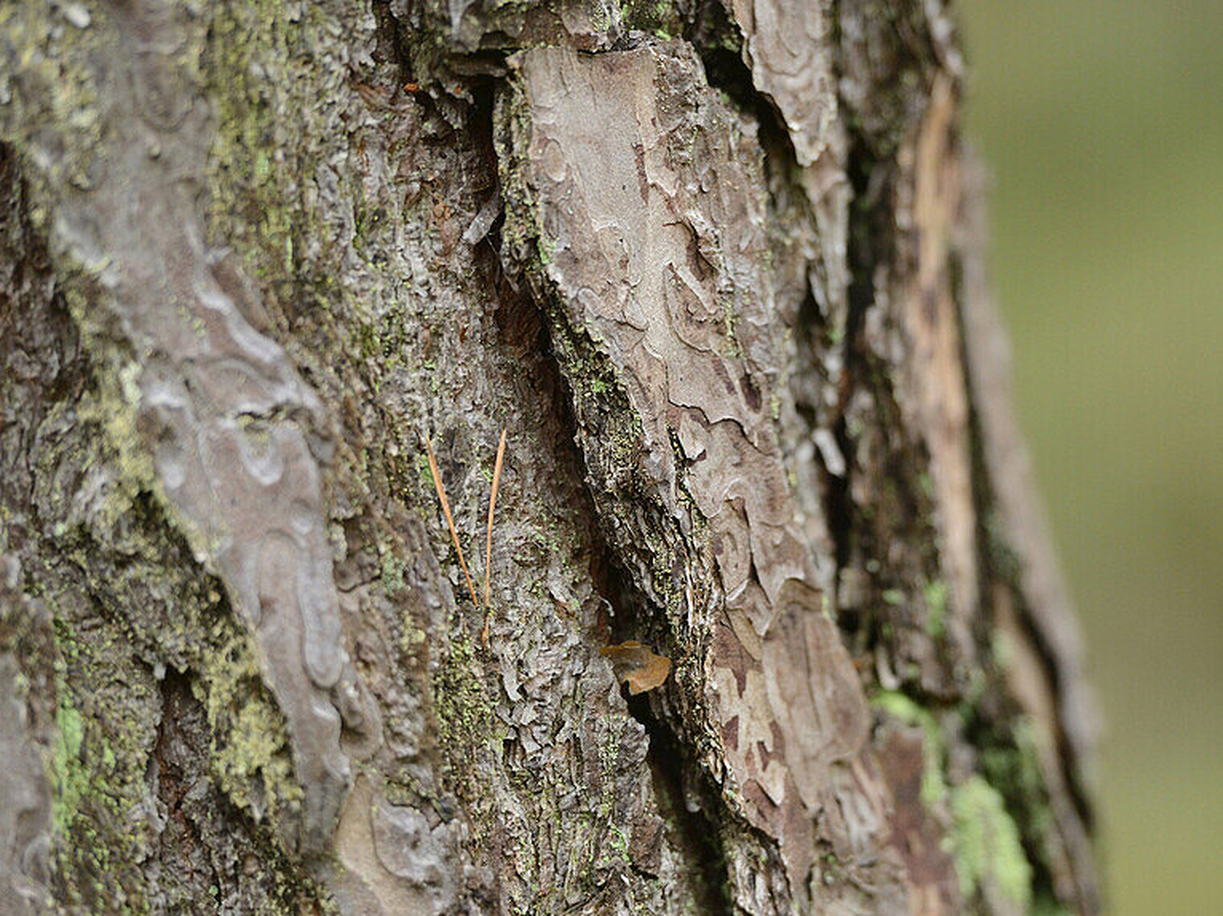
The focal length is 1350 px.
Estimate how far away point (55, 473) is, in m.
0.225
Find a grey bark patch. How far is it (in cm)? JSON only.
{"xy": [725, 543], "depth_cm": 25.4}
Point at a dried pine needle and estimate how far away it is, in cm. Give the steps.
Pixel: (449, 519)
Endpoints: (425, 438), (474, 604)
Size in the image = sqrt((474 - 425)^2 + (604 - 438)^2) = 173 px
Physical size ≈ 3.1 cm
Distance from the camera = focal length * physical size / size in the image = 1350 * 3.1 / 173 = 24.2 cm
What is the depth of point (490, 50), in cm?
23.0
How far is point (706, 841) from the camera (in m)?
0.266
